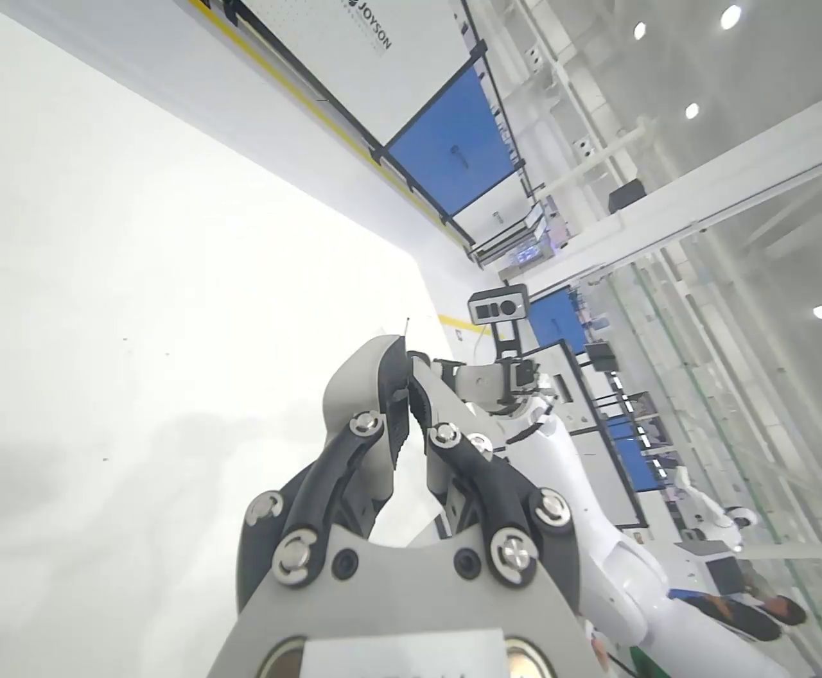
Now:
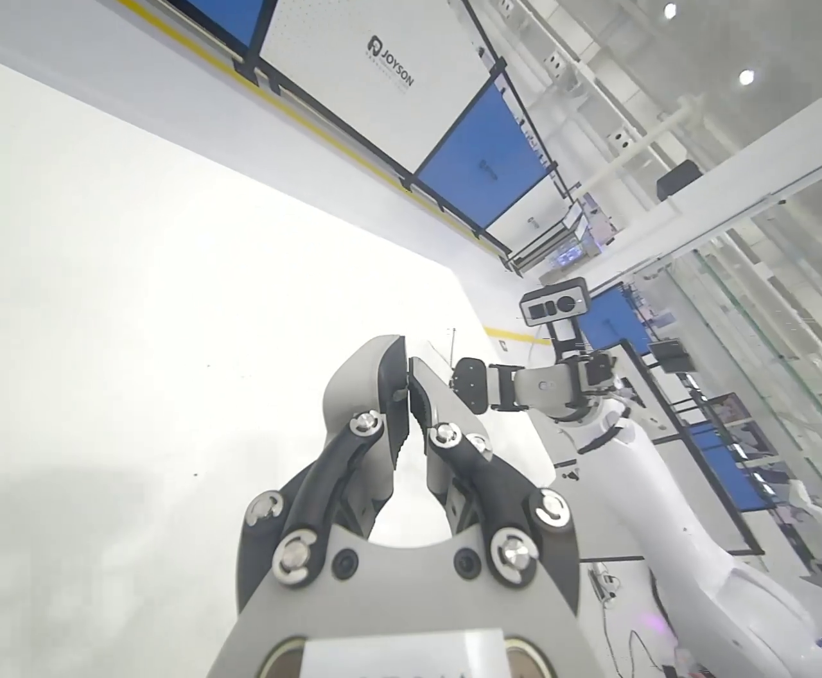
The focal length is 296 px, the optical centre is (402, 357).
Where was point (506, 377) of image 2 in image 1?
[448, 372]
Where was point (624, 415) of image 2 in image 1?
[546, 411]
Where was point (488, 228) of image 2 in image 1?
[455, 216]
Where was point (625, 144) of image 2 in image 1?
[588, 153]
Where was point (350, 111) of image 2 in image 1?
[323, 67]
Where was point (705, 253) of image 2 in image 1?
[640, 267]
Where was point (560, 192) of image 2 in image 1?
[525, 190]
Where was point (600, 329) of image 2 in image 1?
[549, 326]
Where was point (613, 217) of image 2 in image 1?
[569, 223]
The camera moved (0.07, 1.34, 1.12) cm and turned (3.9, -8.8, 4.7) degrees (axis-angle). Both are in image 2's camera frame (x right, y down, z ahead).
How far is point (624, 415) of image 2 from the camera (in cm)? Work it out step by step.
Same point in image 1: (546, 411)
Lens distortion: small
With the camera's turn undone = (546, 411) rotated by (-3.9, 8.8, -4.7) degrees = (615, 423)
Parallax in x = 615 - 624 = -9 px, too small to triangulate
Depth by eye: about 33.0 cm
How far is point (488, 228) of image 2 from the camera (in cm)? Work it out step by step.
Same point in image 1: (455, 216)
Lens distortion: small
With the camera's turn undone = (455, 216) rotated by (-3.9, 8.8, -4.7) degrees = (490, 230)
Parallax in x = 490 - 488 = 2 px, too small to triangulate
Depth by eye: about 341.7 cm
